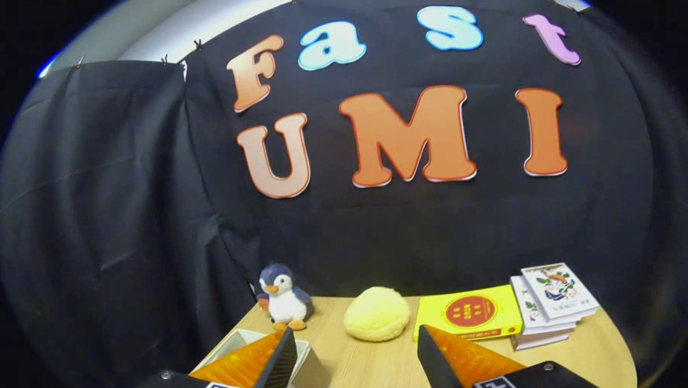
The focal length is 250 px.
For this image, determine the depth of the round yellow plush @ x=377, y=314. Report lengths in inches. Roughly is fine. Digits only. 20
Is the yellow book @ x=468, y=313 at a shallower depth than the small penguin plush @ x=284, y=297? Yes
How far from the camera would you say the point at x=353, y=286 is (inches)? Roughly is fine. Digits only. 35
